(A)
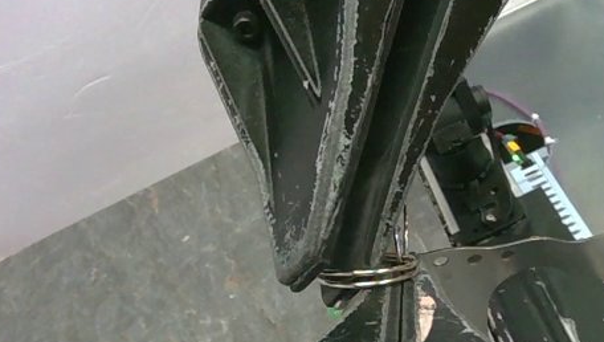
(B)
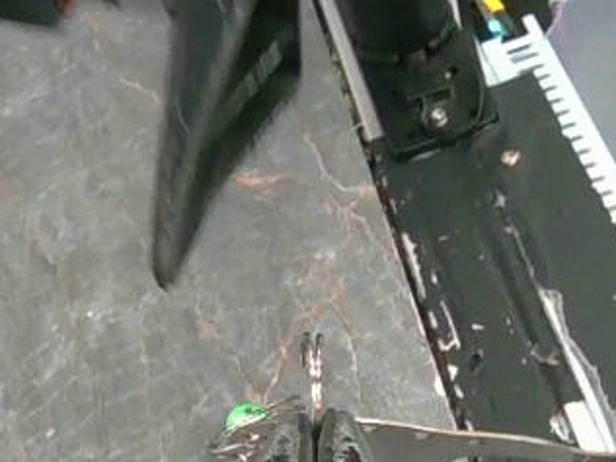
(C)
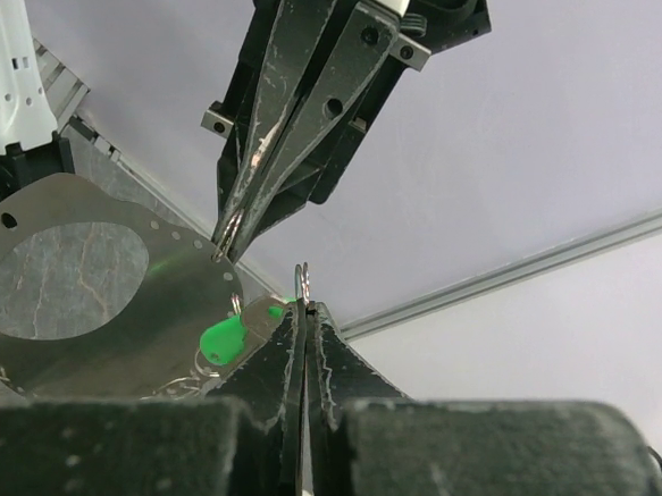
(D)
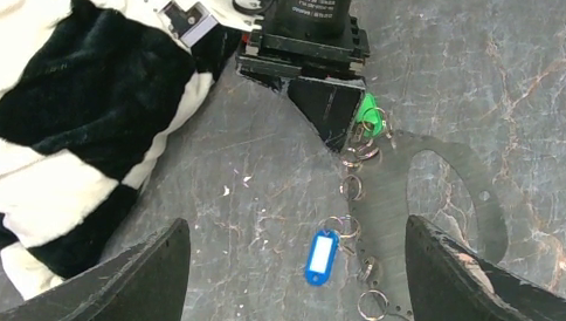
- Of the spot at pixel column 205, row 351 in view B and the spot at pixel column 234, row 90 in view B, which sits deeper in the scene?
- The spot at pixel column 205, row 351 in view B
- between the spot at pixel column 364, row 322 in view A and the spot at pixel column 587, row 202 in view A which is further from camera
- The spot at pixel column 587, row 202 in view A
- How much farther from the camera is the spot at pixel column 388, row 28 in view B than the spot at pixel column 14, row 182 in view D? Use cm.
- 7.6 cm
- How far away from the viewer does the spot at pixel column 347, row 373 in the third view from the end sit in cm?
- 45.3 cm
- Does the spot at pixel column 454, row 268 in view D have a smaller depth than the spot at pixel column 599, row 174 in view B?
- Yes
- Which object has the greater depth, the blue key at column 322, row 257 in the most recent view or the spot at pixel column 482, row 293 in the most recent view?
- The blue key at column 322, row 257 in the most recent view
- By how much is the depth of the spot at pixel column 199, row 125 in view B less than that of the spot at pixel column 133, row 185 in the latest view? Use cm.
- 30.4 cm
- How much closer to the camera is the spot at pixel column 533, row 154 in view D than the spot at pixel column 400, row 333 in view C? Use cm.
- 67.5 cm
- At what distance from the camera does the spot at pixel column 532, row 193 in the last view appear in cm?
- 37.5 cm
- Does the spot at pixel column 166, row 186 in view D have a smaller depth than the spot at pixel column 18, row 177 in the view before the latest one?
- No
